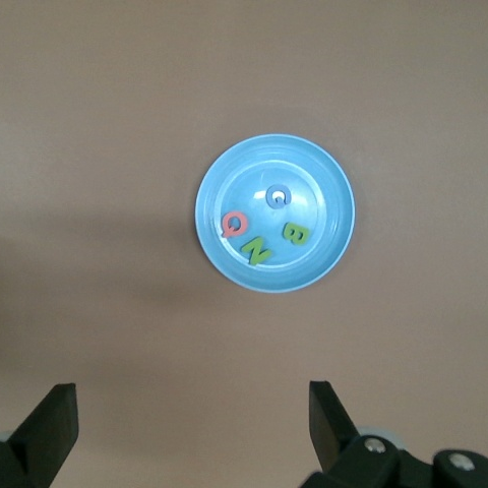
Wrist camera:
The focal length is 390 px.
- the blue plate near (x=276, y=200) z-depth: 51cm.
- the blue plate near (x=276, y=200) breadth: 20cm.
